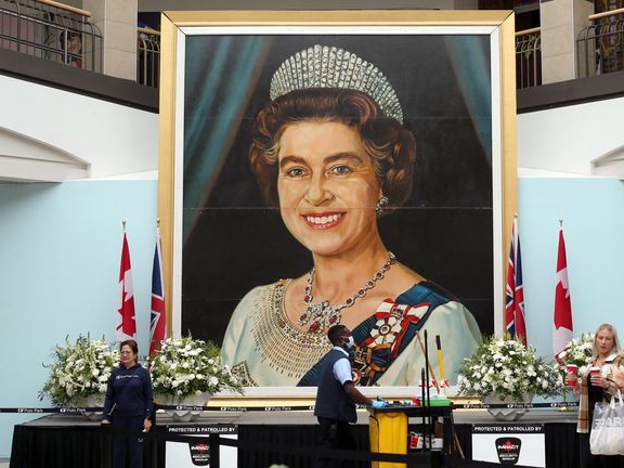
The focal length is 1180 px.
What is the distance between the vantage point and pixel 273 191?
14.9m

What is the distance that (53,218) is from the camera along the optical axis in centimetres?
1517

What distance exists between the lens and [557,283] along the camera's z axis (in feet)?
48.0

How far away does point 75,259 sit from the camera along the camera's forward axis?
15096mm

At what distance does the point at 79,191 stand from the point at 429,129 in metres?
4.54

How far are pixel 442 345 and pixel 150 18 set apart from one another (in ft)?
35.2

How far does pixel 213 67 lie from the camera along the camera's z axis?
49.7 ft

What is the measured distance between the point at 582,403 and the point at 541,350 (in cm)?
602

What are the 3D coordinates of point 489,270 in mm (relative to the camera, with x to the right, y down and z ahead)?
(2224, 456, 14789)

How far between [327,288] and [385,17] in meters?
3.56

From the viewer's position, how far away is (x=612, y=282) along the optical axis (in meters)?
14.9

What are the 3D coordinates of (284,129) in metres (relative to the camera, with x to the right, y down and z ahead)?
(-0.35, -1.32, 14.98)

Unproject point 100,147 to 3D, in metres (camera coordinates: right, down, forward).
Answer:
(-2.76, -1.12, 15.47)

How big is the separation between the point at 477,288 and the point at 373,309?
4.39ft

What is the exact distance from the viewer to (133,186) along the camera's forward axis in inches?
599

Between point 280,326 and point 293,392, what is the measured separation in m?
0.84

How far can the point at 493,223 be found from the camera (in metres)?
14.8

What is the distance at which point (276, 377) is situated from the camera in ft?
47.8
